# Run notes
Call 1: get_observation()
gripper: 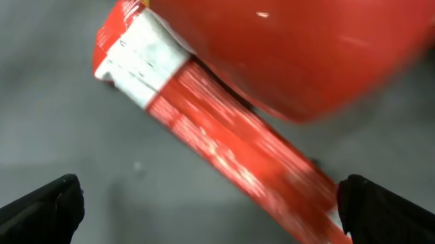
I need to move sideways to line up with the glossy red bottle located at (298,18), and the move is 17 mm right.
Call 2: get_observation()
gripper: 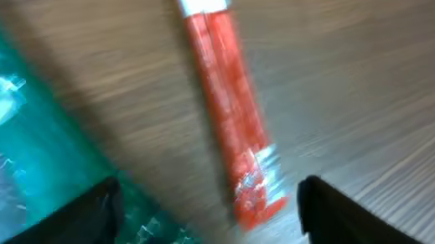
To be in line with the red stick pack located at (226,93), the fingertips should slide 8 mm right.
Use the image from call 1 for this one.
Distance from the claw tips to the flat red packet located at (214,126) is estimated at 22 mm.
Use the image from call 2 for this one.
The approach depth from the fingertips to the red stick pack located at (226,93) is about 65 mm.
